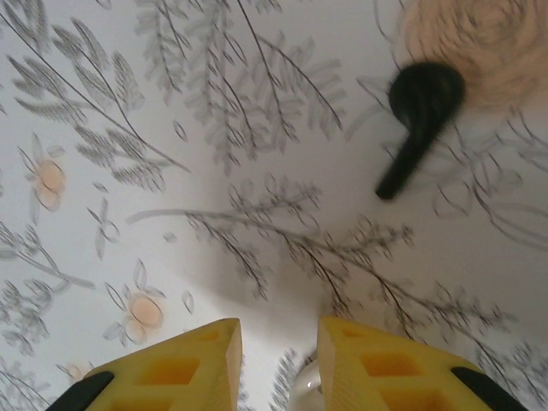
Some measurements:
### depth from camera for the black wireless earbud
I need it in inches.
2.9 inches.

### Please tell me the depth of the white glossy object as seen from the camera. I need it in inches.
4.1 inches.

